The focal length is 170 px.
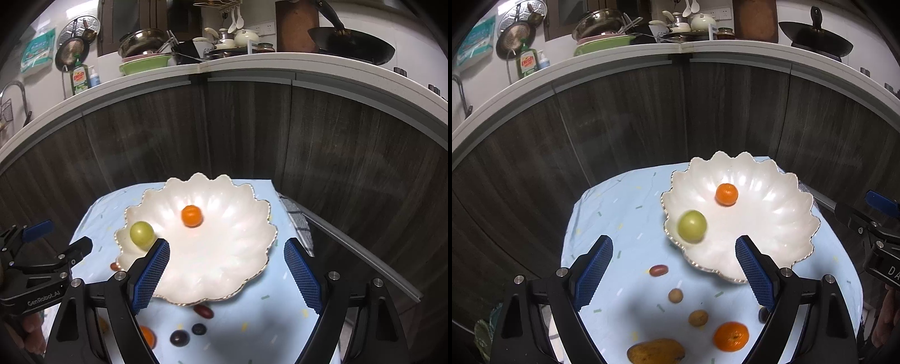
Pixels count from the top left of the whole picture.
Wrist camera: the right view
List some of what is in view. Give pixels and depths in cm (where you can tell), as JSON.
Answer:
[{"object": "small round brown fruit", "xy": [675, 295], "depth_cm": 21.2}, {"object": "dark fruit", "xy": [763, 314], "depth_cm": 17.4}, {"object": "yellow-brown mango", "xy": [655, 351]}, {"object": "white scalloped bowl", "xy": [774, 224], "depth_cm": 29.1}, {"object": "green round fruit", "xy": [692, 226], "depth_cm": 25.1}, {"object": "small red oval fruit", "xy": [658, 270], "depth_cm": 24.9}]

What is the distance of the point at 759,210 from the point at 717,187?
0.100 m

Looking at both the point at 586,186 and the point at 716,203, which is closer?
the point at 716,203

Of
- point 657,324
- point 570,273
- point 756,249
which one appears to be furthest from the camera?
point 657,324

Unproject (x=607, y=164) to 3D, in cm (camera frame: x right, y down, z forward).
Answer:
(-20.8, -8.3, 51.0)

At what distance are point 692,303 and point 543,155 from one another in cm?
46.4

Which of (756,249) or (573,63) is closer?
(756,249)

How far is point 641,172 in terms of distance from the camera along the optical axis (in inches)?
17.73

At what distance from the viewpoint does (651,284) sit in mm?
242

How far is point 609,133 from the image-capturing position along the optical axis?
46.4cm

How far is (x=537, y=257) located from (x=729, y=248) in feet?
1.985

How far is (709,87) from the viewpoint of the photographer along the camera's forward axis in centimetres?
49.3

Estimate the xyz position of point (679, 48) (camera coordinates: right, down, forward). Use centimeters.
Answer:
(1.9, -48.5, 44.0)

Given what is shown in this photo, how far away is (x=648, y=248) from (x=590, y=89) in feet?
1.345

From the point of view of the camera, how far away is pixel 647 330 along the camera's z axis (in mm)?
185

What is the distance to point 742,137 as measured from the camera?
1.710 feet

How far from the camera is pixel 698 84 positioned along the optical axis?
20.38 inches

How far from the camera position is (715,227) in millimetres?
306
